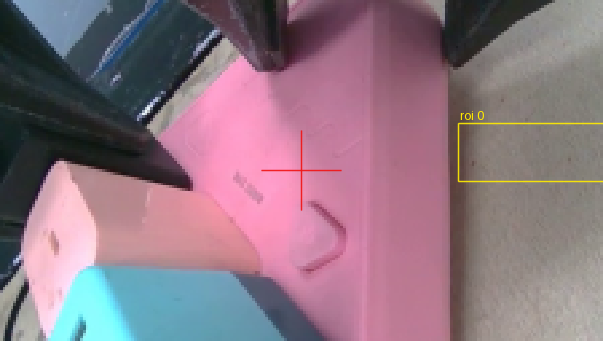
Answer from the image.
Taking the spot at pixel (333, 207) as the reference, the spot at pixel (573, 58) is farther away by 21 millimetres.
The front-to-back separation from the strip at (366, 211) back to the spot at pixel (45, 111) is 24 millimetres.
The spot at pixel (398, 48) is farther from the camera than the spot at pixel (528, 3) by 32 millimetres.
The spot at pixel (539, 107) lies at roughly 144 millimetres from the camera.
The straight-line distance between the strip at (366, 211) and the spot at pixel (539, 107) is 63 millimetres.
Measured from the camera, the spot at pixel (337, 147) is 125 millimetres away.
